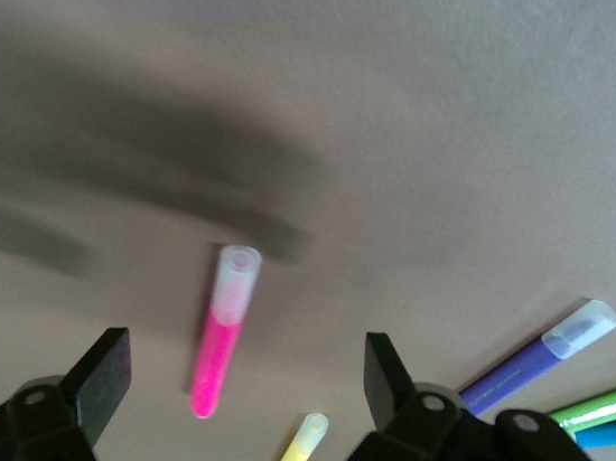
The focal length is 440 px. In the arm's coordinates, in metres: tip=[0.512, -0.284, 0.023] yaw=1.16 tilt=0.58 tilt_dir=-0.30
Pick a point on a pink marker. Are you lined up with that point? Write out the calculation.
Pink marker: at (240, 262)
Spot straight below the gripper: (245, 312)
Offset right in the picture ≈ 0.001 m
Offset up in the picture ≈ 0.026 m
Picture right, in the arm's axes = (cos(yaw), sin(yaw)) = (cos(1.16), sin(1.16)) = (0.399, 0.917)
Picture up, in the arm's axes = (-sin(yaw), cos(yaw)) = (-0.917, 0.399)
Move = offset right × picture right + offset up × picture up = 0.001 × (0.399, 0.917) + 0.026 × (-0.917, 0.399) = (-0.023, 0.011) m
Target = tip + move = (0.512, -0.284) + (-0.023, 0.011) = (0.489, -0.273) m
Distance to move = √((-0.023)² + 0.011²) = 0.025 m
Lined up (within 0.02 m)? 0.025 ≥ 0.02, so no
